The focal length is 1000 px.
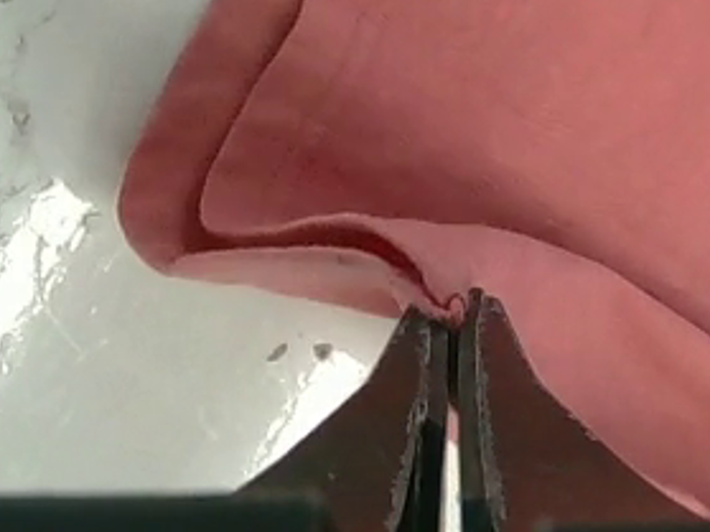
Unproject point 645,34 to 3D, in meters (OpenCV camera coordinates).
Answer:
(0.079, -0.063, 0.263)

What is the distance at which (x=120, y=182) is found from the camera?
0.20 metres

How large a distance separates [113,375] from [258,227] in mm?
43

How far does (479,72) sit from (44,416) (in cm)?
12.3

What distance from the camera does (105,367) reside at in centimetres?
21.5

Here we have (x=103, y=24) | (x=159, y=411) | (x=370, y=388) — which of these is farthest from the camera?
(x=159, y=411)

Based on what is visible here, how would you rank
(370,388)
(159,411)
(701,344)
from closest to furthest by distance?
1. (370,388)
2. (159,411)
3. (701,344)

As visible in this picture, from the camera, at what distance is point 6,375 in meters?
0.20

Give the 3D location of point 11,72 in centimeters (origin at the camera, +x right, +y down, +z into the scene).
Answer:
(-6.2, -3.6, 18.7)

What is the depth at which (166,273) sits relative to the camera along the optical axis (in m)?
0.21

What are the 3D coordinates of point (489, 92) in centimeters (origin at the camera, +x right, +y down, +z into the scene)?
(3.3, -4.3, 24.2)

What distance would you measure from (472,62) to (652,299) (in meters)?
0.10

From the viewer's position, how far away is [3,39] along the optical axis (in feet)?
0.61

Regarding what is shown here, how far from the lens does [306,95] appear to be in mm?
216

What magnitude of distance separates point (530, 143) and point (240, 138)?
8.1 cm

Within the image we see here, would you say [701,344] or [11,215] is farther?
[701,344]

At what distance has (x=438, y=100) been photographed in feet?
0.77

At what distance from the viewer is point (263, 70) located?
21.0 cm

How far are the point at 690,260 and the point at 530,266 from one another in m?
0.08

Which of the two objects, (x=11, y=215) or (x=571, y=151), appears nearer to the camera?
(x=11, y=215)

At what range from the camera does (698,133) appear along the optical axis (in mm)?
285

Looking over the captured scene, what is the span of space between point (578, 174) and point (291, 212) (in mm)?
87

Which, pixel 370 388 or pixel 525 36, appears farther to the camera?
pixel 525 36
